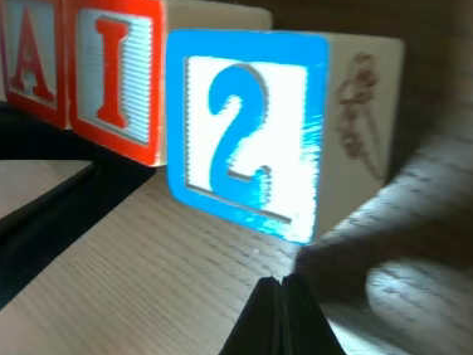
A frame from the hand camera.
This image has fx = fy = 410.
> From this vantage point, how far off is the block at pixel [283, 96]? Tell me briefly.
The camera is 0.055 metres from the block at pixel [283, 96].
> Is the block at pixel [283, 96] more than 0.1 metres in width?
No
